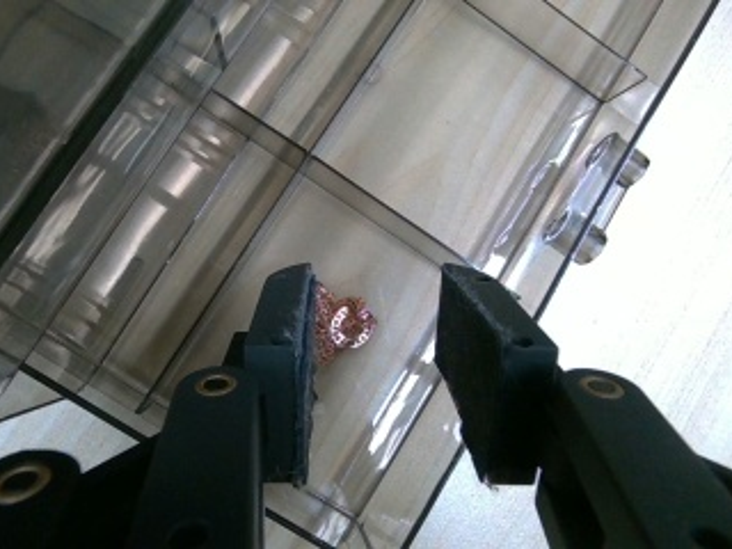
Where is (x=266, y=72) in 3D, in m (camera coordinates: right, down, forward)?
(-0.029, -0.058, 0.141)

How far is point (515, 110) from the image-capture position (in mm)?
153

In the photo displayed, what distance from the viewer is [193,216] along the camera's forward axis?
134 millimetres

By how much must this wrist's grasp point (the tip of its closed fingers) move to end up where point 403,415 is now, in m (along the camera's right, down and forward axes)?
(0.008, 0.032, 0.026)

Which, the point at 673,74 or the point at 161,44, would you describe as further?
the point at 673,74

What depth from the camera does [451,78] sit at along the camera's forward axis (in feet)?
0.493

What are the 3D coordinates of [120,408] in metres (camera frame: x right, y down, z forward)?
(-0.065, 0.036, 0.127)

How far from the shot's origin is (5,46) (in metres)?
0.133

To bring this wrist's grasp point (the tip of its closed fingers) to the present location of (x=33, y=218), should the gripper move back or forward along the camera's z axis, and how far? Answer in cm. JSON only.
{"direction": "back", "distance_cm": 5.0}

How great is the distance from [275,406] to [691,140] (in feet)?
0.530

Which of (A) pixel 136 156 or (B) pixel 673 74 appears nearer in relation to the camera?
(A) pixel 136 156

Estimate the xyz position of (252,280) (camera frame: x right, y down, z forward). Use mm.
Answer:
(-31, 2, 135)

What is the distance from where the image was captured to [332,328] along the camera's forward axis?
135 mm

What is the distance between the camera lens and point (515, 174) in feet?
0.497

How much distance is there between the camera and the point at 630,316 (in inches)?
6.08

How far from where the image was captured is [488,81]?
152mm

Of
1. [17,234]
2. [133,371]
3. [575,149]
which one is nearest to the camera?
[17,234]

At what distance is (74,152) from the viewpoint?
66mm

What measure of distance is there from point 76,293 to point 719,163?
19.7cm

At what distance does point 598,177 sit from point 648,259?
0.040 meters

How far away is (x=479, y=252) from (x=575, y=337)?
3.8cm

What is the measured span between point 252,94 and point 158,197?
3.9 centimetres

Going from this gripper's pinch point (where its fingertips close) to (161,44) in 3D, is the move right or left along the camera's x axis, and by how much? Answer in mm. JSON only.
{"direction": "left", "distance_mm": 33}

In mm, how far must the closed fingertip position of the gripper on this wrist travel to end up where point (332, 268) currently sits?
30

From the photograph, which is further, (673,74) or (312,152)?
(673,74)

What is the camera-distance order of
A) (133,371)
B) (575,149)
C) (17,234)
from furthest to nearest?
(575,149) → (133,371) → (17,234)

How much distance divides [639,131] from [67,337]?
0.578ft
